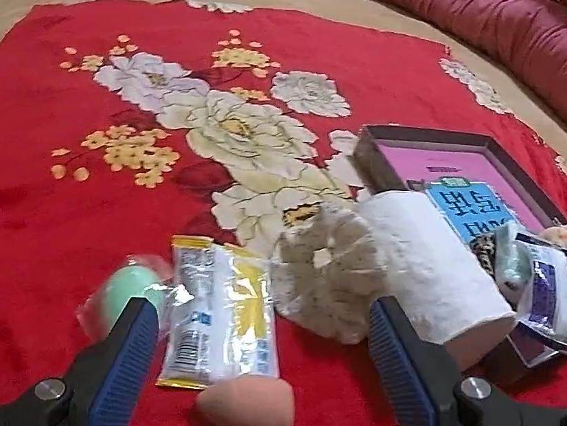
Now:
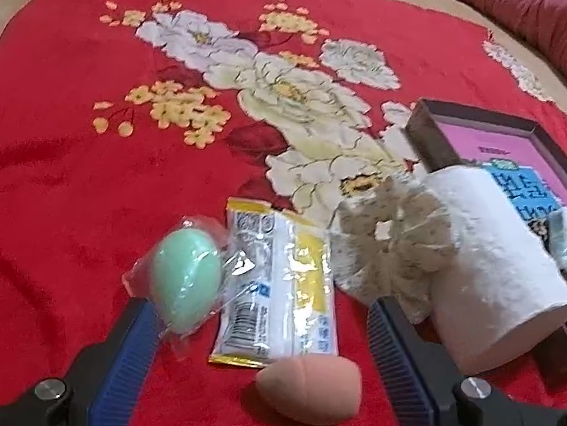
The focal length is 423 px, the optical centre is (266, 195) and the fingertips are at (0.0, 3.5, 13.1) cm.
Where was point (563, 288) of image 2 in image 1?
[499, 302]
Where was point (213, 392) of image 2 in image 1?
[160, 412]
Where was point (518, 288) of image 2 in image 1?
[447, 306]
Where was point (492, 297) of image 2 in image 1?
[420, 316]
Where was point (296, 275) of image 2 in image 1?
[235, 304]
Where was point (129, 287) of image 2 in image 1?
[82, 320]
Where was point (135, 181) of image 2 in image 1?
[89, 222]
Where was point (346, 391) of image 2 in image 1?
[279, 410]
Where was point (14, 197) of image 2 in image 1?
out of view
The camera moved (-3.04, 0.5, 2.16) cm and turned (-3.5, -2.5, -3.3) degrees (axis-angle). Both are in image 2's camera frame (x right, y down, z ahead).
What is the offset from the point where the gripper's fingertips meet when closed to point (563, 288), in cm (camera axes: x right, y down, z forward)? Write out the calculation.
Match in image 1: (499, 302)
Lens distortion: too large to triangulate
Estimated depth ≈ 20.9 cm
Right of the camera ≈ 18.4 cm
Down from the camera ≈ 5.7 cm
Offset = (right, down, depth) − fingertips = (18.4, 5.7, 20.9) − (0.0, 3.5, 13.1) = (18.4, 2.2, 7.8) cm
Between the fingers? no
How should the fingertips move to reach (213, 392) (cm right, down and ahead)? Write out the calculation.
Match in image 1: (160, 412)
Lens distortion: too large to triangulate
Estimated depth ≈ 20.5 cm
Right of the camera ≈ -2.8 cm
Down from the camera ≈ 10.4 cm
Offset = (right, down, depth) − fingertips = (-2.8, 10.4, 20.5) − (0.0, 3.5, 13.1) = (-2.8, 6.9, 7.4) cm
Between the fingers? no
